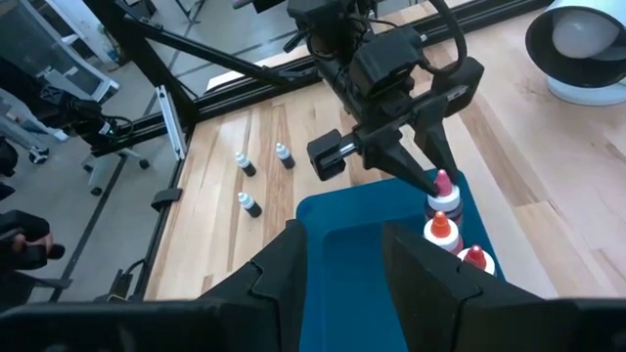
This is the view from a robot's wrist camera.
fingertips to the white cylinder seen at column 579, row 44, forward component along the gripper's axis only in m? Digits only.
0.285
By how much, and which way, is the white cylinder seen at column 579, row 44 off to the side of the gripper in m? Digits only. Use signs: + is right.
0.285
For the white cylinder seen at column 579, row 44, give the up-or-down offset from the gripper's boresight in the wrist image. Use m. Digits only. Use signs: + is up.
0.072
